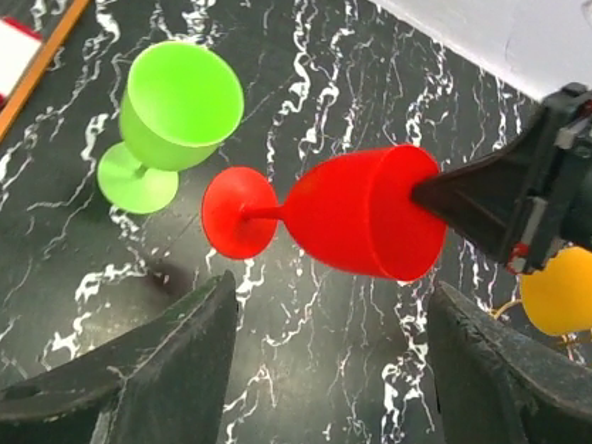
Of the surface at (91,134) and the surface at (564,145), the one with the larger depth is the surface at (91,134).
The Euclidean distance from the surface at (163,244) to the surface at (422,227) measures 10.7 inches.
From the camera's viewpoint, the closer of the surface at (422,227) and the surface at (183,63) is the surface at (422,227).
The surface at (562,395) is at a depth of 2.8 inches.
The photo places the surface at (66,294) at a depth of 19.1 inches.
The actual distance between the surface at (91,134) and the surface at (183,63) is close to 6.3 inches.
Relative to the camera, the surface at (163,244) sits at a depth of 21.1 inches.
